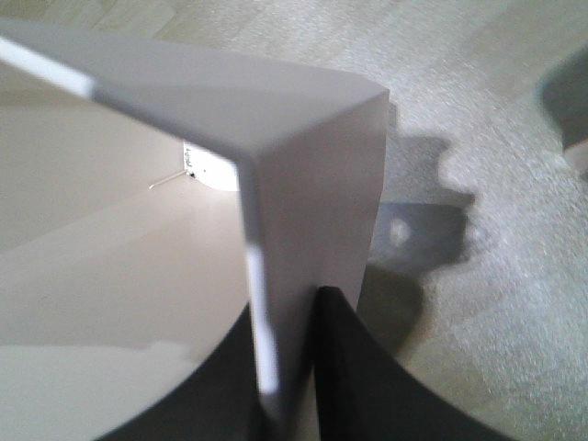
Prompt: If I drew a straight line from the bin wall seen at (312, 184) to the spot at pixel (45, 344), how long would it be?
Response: 29.7 cm.

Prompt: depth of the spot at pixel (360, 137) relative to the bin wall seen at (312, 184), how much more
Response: 7.0 cm.

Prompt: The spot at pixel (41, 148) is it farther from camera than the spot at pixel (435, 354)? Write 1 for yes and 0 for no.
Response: 0

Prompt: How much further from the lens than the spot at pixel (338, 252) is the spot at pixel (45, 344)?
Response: 17.0 cm.

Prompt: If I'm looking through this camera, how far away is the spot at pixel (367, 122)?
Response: 17.7 cm.

